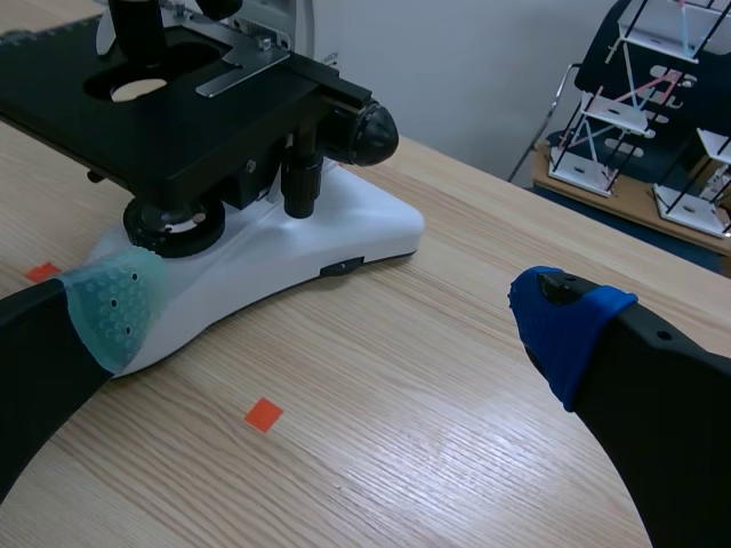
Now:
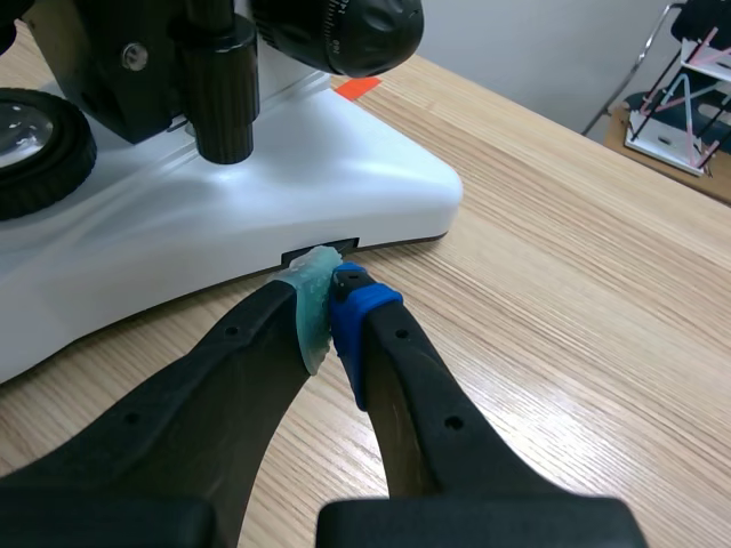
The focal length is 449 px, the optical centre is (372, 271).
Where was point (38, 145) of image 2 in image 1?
[202, 215]
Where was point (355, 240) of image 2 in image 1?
[362, 258]
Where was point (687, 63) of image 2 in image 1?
[585, 111]
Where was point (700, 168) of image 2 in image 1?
[608, 190]
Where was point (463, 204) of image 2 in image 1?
[425, 232]
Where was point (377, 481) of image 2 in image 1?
[392, 391]
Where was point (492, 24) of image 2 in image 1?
[434, 81]
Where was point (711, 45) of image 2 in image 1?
[603, 96]
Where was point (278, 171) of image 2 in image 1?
[317, 220]
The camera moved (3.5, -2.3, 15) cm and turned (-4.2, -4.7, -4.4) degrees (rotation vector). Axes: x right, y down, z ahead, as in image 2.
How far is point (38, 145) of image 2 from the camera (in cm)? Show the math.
In image 1: (202, 215)
Lens distortion: small
With the camera's turn undone = (202, 215) rotated by (4.2, 4.7, 4.4) degrees = (247, 172)
Parallax in x = 247 - 38 = 209 px
Pixels from centre = 247 - 372 = -125 px
Depth = (focal length * move right - pixels from centre * move ahead) / parallax = (449 * 3.5 - (-125) * 15) / 209 = (1571.5 - (-1875)) / 209 = 3446.5 / 209 = 16.5 cm
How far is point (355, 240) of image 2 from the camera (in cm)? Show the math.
In image 1: (362, 258)
Lens distortion: small
With the camera's turn undone = (362, 258) rotated by (4.2, 4.7, 4.4) degrees = (401, 226)
Parallax in x = 401 - 355 = 46 px
Pixels from centre = 401 - 372 = 29 px
Depth = (focal length * move right - pixels from centre * move ahead) / parallax = (449 * 3.5 - 29 * 15) / 46 = (1571.5 - 435) / 46 = 1136.5 / 46 = 24.7 cm
